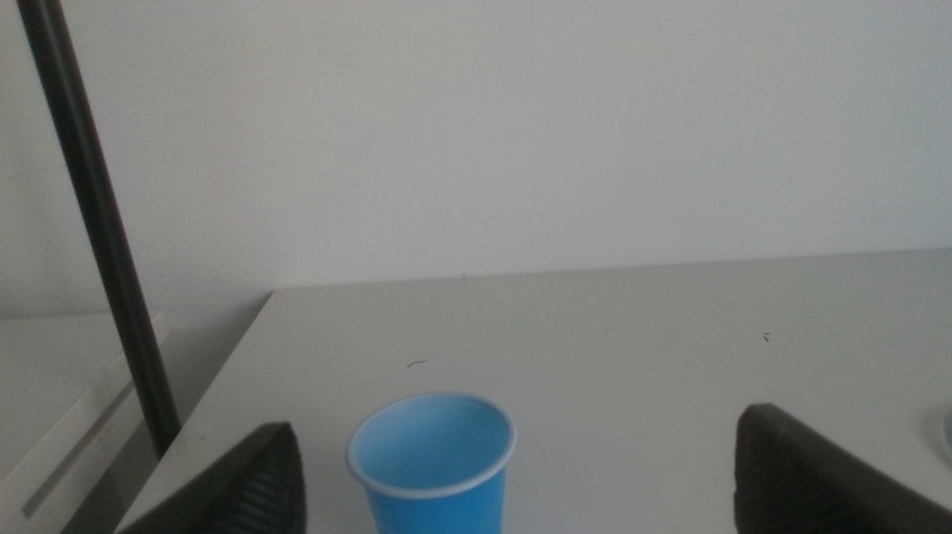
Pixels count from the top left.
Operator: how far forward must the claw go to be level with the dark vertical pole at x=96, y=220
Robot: Approximately 31.9 cm
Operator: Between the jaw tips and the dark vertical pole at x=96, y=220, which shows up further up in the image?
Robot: The dark vertical pole at x=96, y=220
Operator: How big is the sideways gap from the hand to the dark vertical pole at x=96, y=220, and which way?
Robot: Left by 24.9 cm
